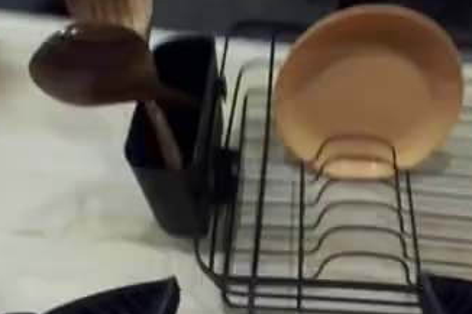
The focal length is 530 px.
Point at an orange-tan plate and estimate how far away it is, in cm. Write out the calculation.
Location: (368, 90)
Endpoints: (275, 91), (462, 91)
Apparent size = 462 - 275 = 187 px
Physical size ≈ 17.3 cm
Depth = focal length · physical size / apparent size = 530 · 17.3 / 187 = 49.0 cm
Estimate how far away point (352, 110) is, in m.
0.52
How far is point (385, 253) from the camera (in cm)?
50.3
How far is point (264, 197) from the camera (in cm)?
52.7
